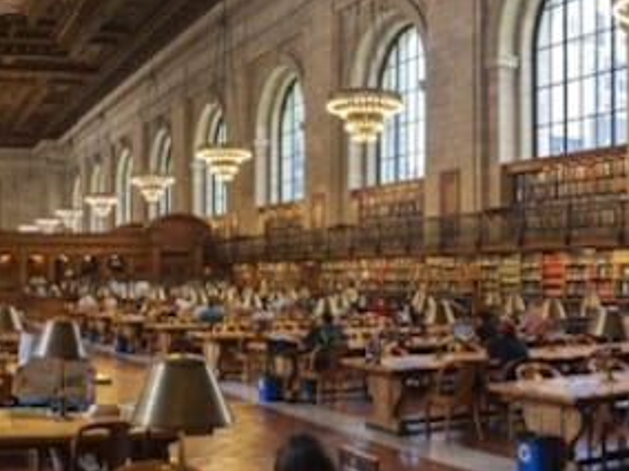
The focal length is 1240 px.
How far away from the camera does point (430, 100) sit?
88.0 ft

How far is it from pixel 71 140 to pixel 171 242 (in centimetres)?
2437

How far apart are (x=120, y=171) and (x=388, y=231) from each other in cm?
2636

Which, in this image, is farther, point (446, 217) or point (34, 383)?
point (446, 217)

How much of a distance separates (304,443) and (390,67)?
27.0m

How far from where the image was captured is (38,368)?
679cm

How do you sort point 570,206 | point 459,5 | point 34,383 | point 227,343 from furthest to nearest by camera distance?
1. point 459,5
2. point 570,206
3. point 227,343
4. point 34,383

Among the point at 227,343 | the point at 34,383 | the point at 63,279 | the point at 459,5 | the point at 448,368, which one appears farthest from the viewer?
the point at 63,279

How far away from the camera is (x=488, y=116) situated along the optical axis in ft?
82.9

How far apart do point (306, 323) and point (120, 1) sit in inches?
479

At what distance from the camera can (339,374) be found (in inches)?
520

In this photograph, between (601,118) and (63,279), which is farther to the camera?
(63,279)

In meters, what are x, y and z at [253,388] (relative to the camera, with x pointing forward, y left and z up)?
(15.10, 0.77, -1.84)

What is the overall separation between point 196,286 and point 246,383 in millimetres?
11041

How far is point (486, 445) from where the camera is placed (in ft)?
34.2

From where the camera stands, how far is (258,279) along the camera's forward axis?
114ft

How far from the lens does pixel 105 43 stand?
32393 millimetres

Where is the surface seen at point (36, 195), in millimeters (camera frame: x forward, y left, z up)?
(61526, 14055, 2035)

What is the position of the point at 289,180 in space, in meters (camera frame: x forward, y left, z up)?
(35.32, 0.82, 1.55)

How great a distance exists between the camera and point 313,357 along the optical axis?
12818 millimetres

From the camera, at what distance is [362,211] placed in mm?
30173

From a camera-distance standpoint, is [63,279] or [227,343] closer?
[227,343]

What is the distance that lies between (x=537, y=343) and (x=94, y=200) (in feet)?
85.6
